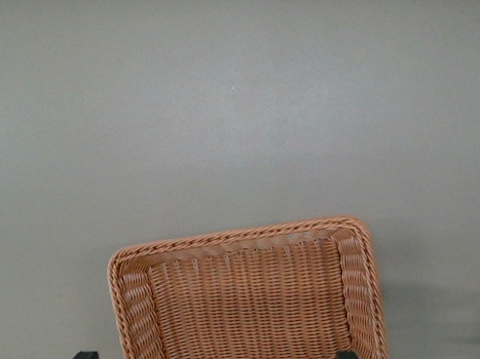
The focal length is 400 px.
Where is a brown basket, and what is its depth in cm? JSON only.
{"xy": [236, 318], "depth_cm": 57.2}
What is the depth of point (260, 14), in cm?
53.2
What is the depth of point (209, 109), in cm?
55.0
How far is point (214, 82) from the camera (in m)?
0.546
